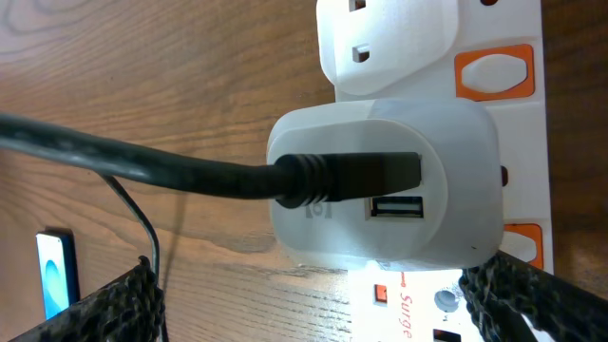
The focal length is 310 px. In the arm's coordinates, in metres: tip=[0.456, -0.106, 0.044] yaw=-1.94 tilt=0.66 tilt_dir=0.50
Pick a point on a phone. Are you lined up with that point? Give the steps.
Phone: at (53, 241)
Spot straight below the gripper: (364, 242)
Gap right in the image ≈ -0.331 m
Gap up in the image ≈ -0.045 m
Image right, in the arm's axes = (cos(yaw), sin(yaw)) = (cos(-1.94), sin(-1.94)) = (-0.361, -0.933)
Image up, in the arm's axes = (-sin(yaw), cos(yaw)) = (0.933, -0.361)
Move = gap right × image right + gap up × image up = -0.331 × (-0.361, -0.933) + (-0.045) × (0.933, -0.361) = (0.078, 0.325) m
Goal = tip + move = (0.456, -0.106) + (0.078, 0.325) = (0.534, 0.219) m
Distance to move = √(0.078² + 0.325²) = 0.334 m
Lined up (within 0.02 m)? 0.334 ≥ 0.02, so no
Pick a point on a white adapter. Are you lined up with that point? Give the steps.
White adapter: at (427, 227)
Spot straight below the gripper: (364, 242)
Gap right in the image ≈ 0.038 m
Gap up in the image ≈ 0.022 m
Image right, in the arm's axes = (cos(yaw), sin(yaw)) = (cos(-1.94), sin(-1.94)) = (-0.361, -0.933)
Image up, in the arm's axes = (-sin(yaw), cos(yaw)) = (0.933, -0.361)
Move = gap right × image right + gap up × image up = 0.038 × (-0.361, -0.933) + 0.022 × (0.933, -0.361) = (0.007, -0.043) m
Goal = tip + move = (0.456, -0.106) + (0.007, -0.043) = (0.463, -0.149) m
Distance to move = √(0.007² + (-0.043)²) = 0.044 m
Lined up (within 0.02 m)? 0.044 ≥ 0.02, so no
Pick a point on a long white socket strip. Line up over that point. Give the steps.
Long white socket strip: at (412, 48)
Spot straight below the gripper: (364, 242)
Gap right in the image ≈ 0.028 m
Gap up in the image ≈ 0.074 m
Image right, in the arm's axes = (cos(yaw), sin(yaw)) = (cos(-1.94), sin(-1.94)) = (-0.361, -0.933)
Image up, in the arm's axes = (-sin(yaw), cos(yaw)) = (0.933, -0.361)
Move = gap right × image right + gap up × image up = 0.028 × (-0.361, -0.933) + 0.074 × (0.933, -0.361) = (0.059, -0.053) m
Goal = tip + move = (0.456, -0.106) + (0.059, -0.053) = (0.515, -0.159) m
Distance to move = √(0.059² + (-0.053)²) = 0.079 m
Lined up to begin with (within 0.02 m)? 0.079 ≥ 0.02, so no
